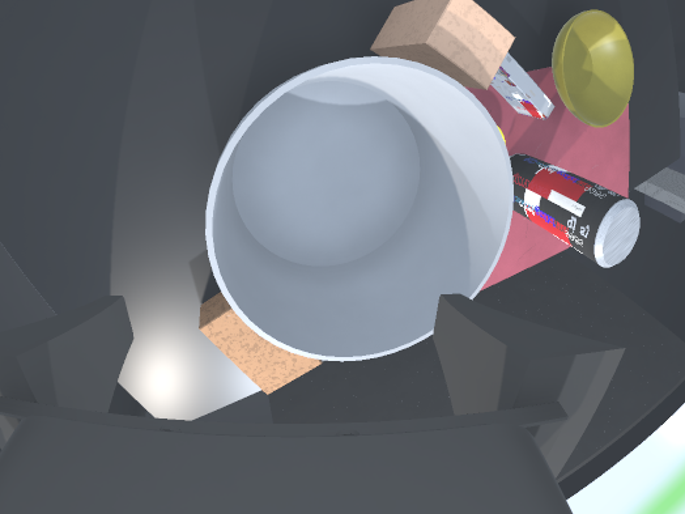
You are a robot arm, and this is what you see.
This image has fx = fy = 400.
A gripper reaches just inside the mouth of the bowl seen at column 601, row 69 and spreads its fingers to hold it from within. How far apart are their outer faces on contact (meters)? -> 0.107
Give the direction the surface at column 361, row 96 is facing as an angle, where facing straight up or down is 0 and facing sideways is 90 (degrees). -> 1
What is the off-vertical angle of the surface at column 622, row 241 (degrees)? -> 90
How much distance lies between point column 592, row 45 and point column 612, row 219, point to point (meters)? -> 0.209
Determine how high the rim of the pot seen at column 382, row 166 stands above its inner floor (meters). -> 0.105
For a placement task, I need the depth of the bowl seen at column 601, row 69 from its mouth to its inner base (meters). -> 0.036
